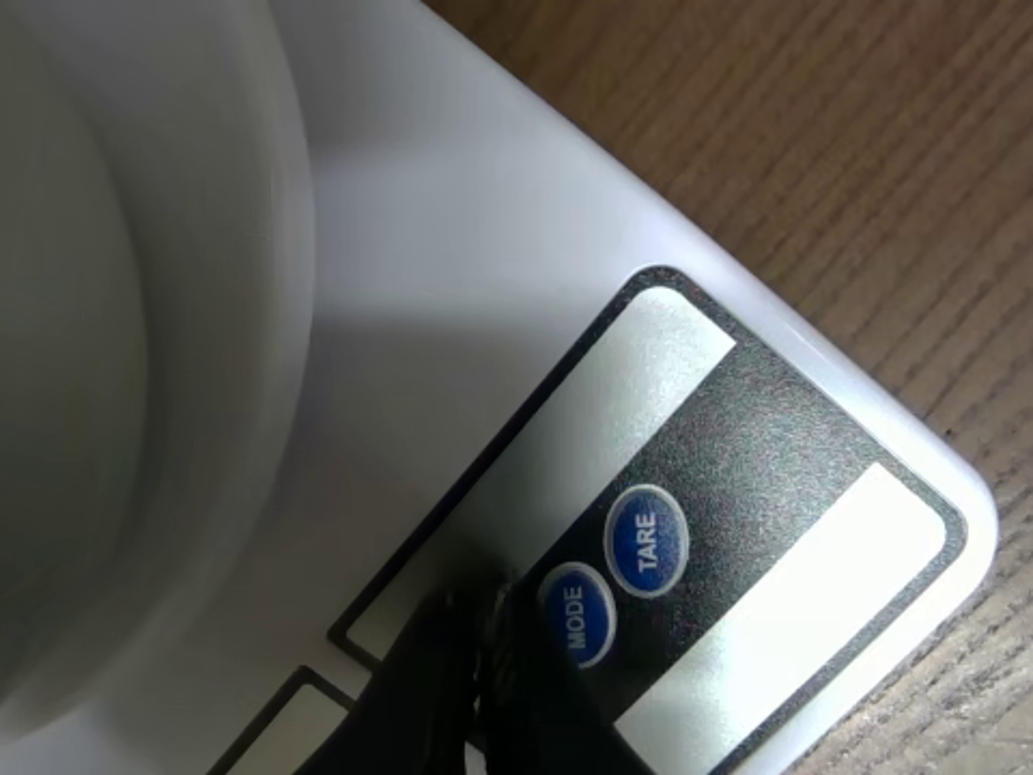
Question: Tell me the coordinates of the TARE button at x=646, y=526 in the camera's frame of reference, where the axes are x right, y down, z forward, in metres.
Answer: (0.021, 0.018, 0.091)

